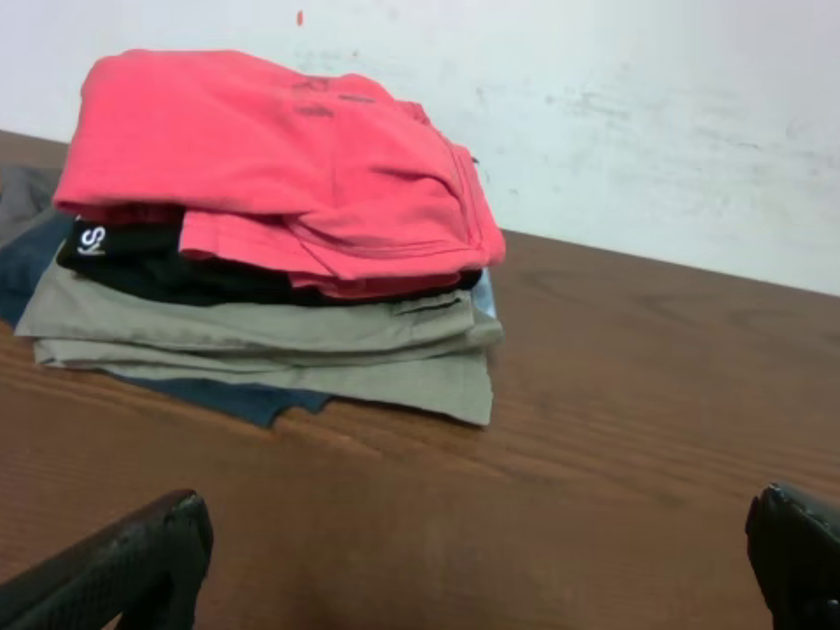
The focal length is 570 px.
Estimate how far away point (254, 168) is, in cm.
28.8
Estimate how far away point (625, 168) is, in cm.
56.8
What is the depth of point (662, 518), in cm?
31.8
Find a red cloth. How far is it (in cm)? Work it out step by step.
Location: (315, 177)
Edges: (80, 118), (494, 223)
Size in the image = √((494 − 80)² + (223 − 118)²) = 427 px
Physical size ≈ 22.7 cm
Depth = focal length × physical size ÷ size in the image = 570 × 22.7 ÷ 427 = 30.3 cm
